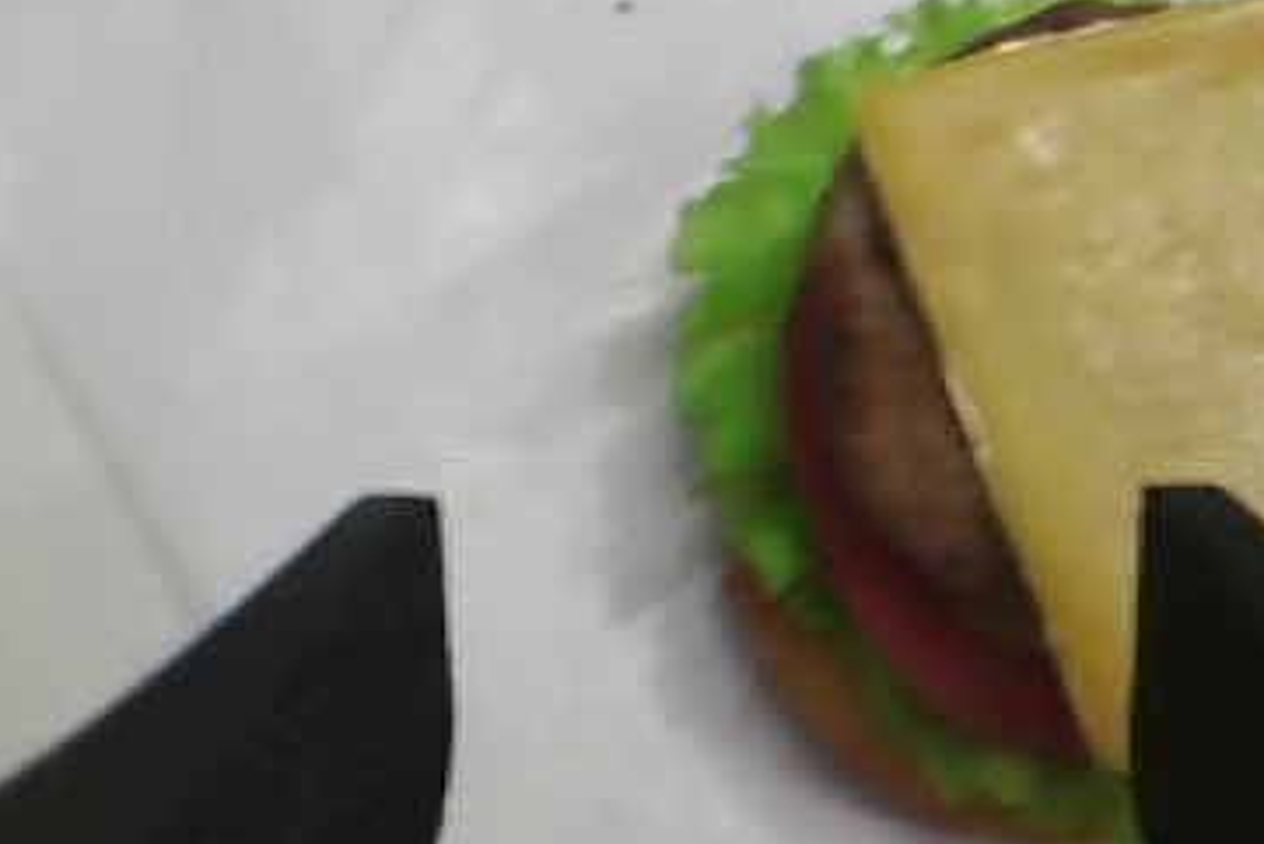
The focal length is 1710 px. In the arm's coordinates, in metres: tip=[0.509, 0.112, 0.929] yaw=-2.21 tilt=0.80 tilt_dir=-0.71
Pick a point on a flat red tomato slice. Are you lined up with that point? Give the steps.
Flat red tomato slice: at (884, 593)
Going straight down, the gripper lands at: (724, 778)
Error right in the image ≈ 0.016 m
Error up in the image ≈ 0.017 m
Image right, in the arm's axes = (cos(yaw), sin(yaw)) = (cos(-2.21), sin(-2.21)) = (-0.597, -0.803)
Image up, in the arm's axes = (-sin(yaw), cos(yaw)) = (0.803, -0.597)
Move = error right · image right + error up · image up = 0.016 · (-0.597, -0.803) + 0.017 · (0.803, -0.597) = (0.004, -0.023) m
Goal = tip + move = (0.509, 0.112) + (0.004, -0.023) = (0.513, 0.089) m
Length of the move = √(0.004² + (-0.023)²) = 0.023 m
Lined up (within 0.02 m)? 0.023 ≥ 0.02, so no
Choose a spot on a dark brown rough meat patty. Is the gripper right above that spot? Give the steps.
Dark brown rough meat patty: at (894, 404)
Going straight down, the gripper lands at: (724, 778)
Error right in the image ≈ 0.017 m
Error up in the image ≈ 0.035 m
Image right, in the arm's axes = (cos(yaw), sin(yaw)) = (cos(-2.21), sin(-2.21)) = (-0.597, -0.803)
Image up, in the arm's axes = (-sin(yaw), cos(yaw)) = (0.803, -0.597)
Move = error right · image right + error up · image up = 0.017 · (-0.597, -0.803) + 0.035 · (0.803, -0.597) = (0.018, -0.035) m
Goal = tip + move = (0.509, 0.112) + (0.018, -0.035) = (0.527, 0.077) m
Length of the move = √(0.018² + (-0.035)²) = 0.039 m
Lined up (within 0.02 m)? 0.039 ≥ 0.02, so no
